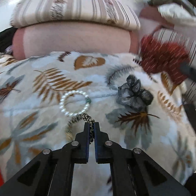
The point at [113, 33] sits 439 mm from the camera.
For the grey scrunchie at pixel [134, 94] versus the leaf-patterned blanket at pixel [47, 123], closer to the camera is the leaf-patterned blanket.
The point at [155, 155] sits 139 mm from the camera.
